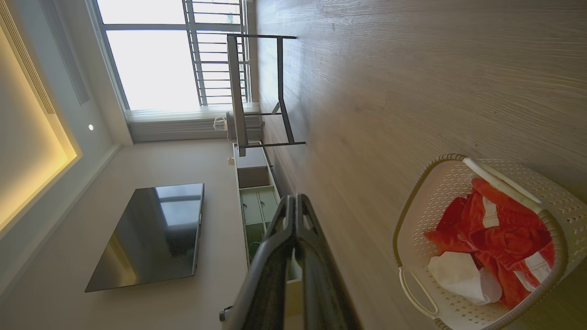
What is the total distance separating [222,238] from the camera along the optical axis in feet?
6.632

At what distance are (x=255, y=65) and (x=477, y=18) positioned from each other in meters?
3.352

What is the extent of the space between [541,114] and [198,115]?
12.347 ft

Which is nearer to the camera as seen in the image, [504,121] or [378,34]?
[504,121]

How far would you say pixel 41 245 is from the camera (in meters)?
1.793

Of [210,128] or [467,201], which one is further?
[210,128]

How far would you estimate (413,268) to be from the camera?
47.7 cm

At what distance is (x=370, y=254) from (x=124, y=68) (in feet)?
12.999

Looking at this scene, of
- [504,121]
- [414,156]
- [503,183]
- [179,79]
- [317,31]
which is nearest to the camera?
[503,183]

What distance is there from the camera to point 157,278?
1.563 m

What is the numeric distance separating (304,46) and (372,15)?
2.509 ft

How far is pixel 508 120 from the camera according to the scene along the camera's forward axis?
39.6 centimetres

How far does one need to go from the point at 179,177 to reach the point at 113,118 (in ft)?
4.948

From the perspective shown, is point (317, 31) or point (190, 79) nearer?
point (317, 31)

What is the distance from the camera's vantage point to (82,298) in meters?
1.487

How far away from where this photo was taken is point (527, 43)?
0.354 meters

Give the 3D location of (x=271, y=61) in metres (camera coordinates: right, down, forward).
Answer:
(-0.239, -1.142, 2.530)

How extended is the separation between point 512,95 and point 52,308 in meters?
2.494

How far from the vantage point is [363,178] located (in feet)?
2.973

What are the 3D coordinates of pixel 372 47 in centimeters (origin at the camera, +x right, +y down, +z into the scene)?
(27.3, -40.0, 77.3)

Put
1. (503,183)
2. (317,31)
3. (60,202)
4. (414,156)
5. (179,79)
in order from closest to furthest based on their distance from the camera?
(503,183) < (414,156) < (317,31) < (60,202) < (179,79)

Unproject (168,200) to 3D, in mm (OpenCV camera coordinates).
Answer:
(-1249, 369, 2265)

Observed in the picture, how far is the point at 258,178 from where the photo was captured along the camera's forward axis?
93.97 inches
